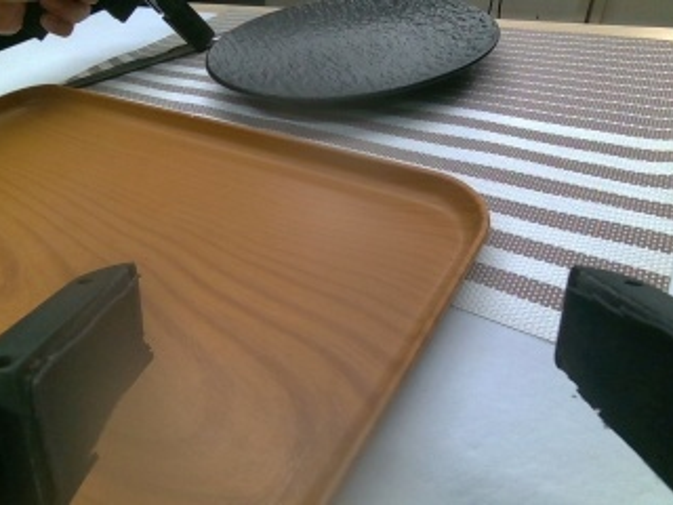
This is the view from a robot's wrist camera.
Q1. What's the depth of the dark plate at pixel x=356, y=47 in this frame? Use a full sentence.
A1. Relative to the camera, the dark plate at pixel x=356, y=47 sits at a depth of 13.6 in.

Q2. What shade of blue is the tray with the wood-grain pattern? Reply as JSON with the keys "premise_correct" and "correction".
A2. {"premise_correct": false, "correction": "The tray is brown, not blue."}

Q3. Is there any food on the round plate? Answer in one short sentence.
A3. No, the round plate is empty.

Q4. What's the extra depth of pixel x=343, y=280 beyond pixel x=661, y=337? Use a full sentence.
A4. Depth-wise, pixel x=343, y=280 exceeds pixel x=661, y=337 by 4.4 in.

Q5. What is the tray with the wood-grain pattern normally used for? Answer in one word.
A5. Carrying

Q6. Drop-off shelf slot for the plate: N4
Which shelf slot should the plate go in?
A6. Shelf slot N4

